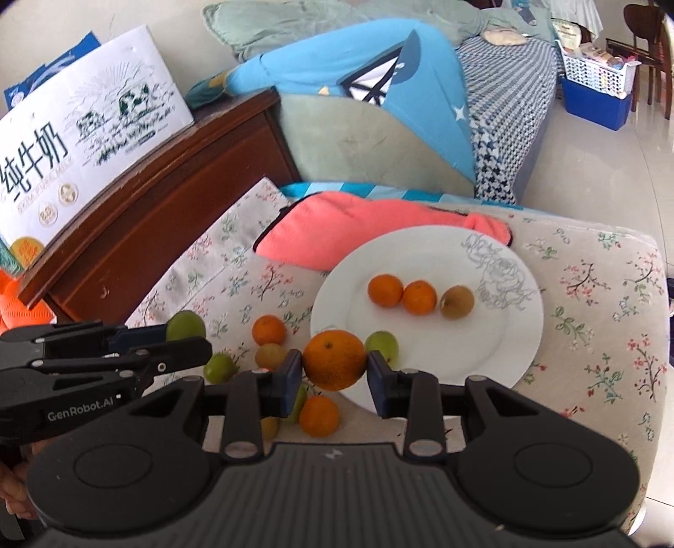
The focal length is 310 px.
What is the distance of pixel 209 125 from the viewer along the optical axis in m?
0.383

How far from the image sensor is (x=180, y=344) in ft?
0.524

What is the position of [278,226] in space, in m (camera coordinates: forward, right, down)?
(0.384, -0.067, -0.070)

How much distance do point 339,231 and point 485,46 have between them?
4.372 ft

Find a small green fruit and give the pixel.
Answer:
(382, 344)

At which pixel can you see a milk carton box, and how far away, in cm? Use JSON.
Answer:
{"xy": [84, 147], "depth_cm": 30.3}

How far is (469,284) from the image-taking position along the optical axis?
27.2 cm

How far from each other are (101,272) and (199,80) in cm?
60.6

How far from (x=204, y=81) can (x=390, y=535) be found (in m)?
0.841

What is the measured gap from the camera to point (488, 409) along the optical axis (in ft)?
0.220

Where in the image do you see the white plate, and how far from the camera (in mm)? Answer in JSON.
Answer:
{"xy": [518, 337], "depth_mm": 214}

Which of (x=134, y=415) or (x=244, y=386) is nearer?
(x=134, y=415)

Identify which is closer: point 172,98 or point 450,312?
point 450,312

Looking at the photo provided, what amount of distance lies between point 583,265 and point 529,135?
2.095 feet

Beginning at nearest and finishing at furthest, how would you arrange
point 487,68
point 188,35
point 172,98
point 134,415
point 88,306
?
point 134,415 → point 88,306 → point 172,98 → point 188,35 → point 487,68

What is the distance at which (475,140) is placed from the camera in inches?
15.21

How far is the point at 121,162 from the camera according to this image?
13.87 inches

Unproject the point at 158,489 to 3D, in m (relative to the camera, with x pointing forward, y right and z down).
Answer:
(0.040, -0.031, 0.036)

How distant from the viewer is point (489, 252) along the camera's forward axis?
27.8 centimetres

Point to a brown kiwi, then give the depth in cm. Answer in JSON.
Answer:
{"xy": [456, 302], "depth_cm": 23.8}

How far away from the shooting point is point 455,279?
282 millimetres
